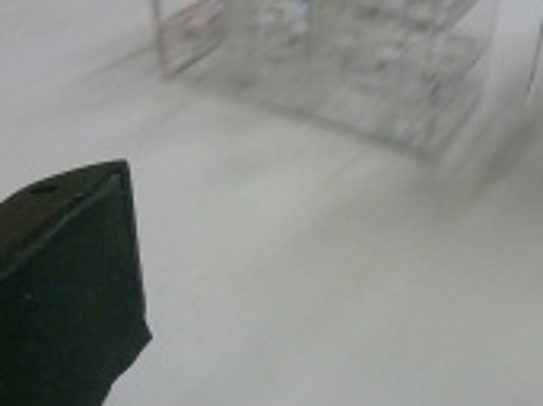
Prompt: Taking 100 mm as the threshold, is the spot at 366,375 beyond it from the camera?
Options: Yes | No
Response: Yes

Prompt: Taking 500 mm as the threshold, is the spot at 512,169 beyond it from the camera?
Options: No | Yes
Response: No

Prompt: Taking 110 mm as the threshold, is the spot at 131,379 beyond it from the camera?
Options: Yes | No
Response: Yes

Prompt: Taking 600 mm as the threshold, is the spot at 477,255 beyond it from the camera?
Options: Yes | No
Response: No

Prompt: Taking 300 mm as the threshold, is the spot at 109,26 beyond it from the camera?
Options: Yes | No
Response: Yes

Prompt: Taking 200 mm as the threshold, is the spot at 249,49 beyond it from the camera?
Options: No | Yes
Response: Yes

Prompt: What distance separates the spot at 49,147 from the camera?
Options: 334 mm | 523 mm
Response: 334 mm

